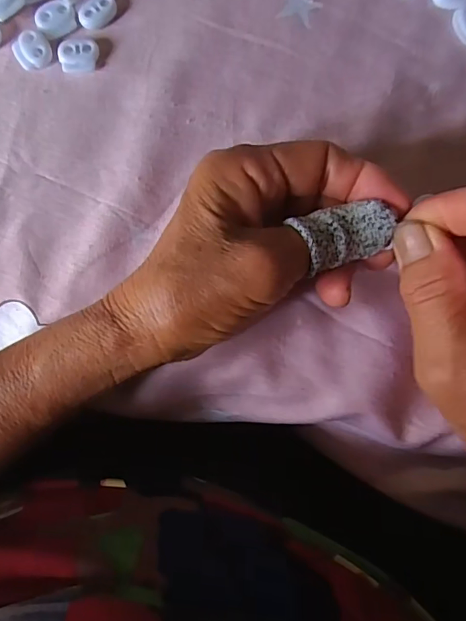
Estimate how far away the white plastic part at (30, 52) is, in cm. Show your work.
Edge pixels: (12, 50), (52, 50)
True span ≈ 2.2 cm
Span in the image = 52 - 12 = 40 px
Focal length ≈ 470 px
Depth = focal length × true span / span in the image = 470 × 2.2 / 40 = 25.9 cm
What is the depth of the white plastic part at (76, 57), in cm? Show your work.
Edge pixels: (57, 54), (99, 54)
True span ≈ 2.3 cm
Span in the image = 99 - 57 = 42 px
Depth = focal length × true span / span in the image = 470 × 2.3 / 42 = 25.7 cm
